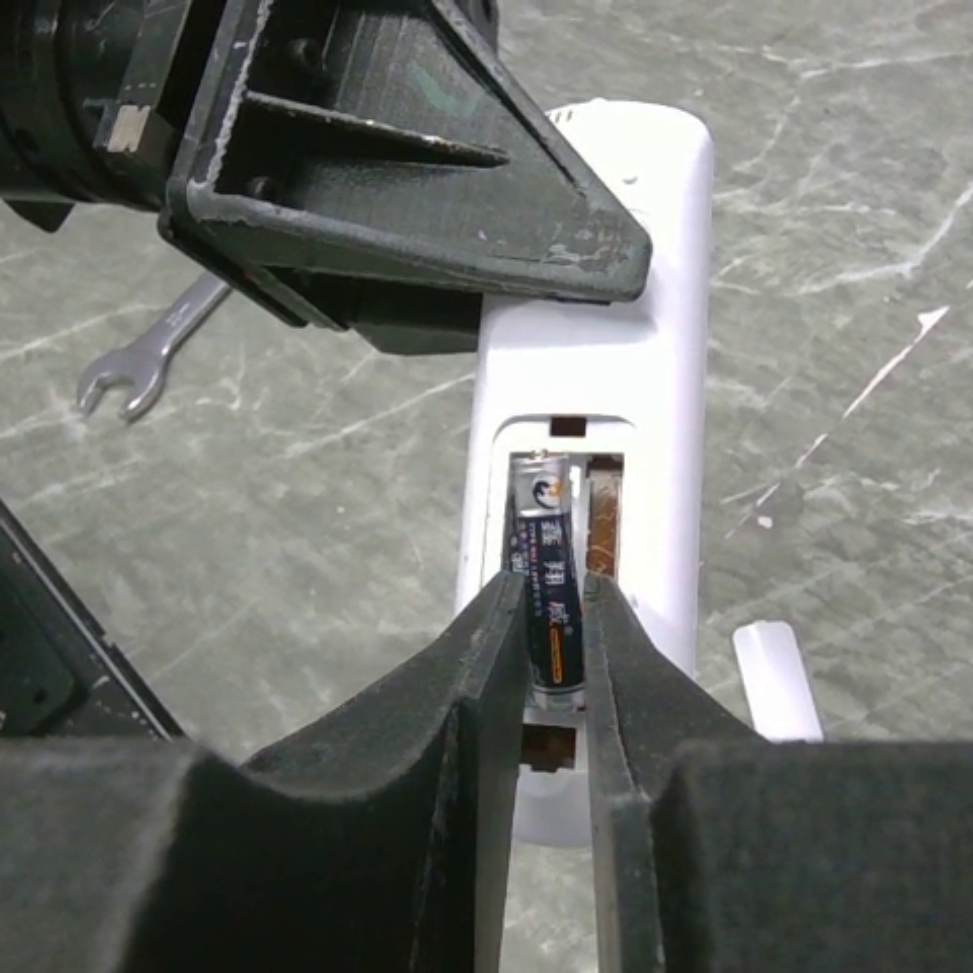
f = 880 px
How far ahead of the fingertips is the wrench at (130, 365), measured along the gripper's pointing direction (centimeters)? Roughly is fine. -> 28 cm
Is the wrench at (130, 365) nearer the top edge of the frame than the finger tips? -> Yes
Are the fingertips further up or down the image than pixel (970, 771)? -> Up
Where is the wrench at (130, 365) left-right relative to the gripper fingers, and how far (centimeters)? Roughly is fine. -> Left by 25 cm
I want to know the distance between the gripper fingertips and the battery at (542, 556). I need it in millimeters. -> 7 mm
